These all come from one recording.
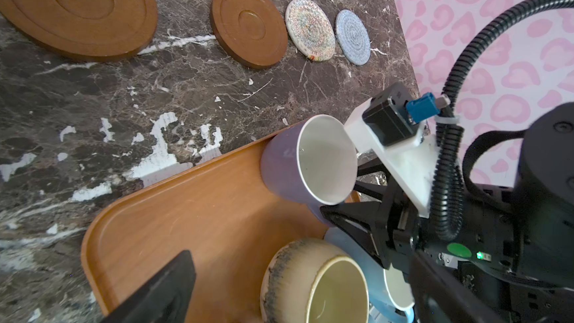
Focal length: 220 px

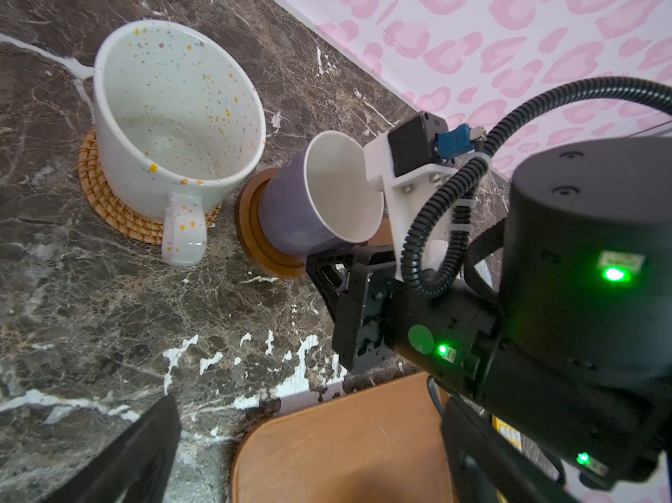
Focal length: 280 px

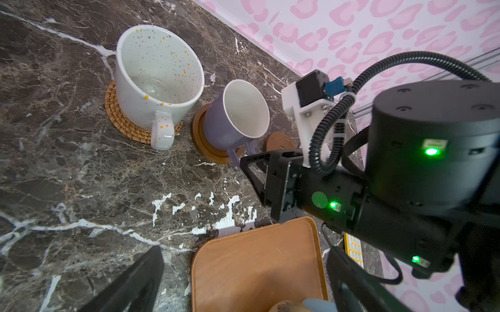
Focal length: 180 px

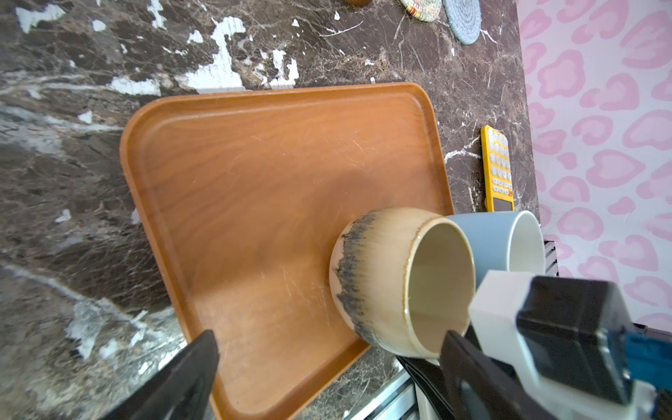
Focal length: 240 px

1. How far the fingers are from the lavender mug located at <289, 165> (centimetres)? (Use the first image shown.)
That's about 12.5 centimeters.
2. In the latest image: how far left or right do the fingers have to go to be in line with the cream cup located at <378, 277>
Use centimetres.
Close to 3.4 centimeters right.
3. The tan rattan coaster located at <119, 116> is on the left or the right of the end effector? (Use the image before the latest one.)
My answer: left.
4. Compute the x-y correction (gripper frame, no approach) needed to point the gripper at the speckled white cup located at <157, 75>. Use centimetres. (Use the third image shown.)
Adjust 12.4 centimeters left and 7.0 centimeters up.
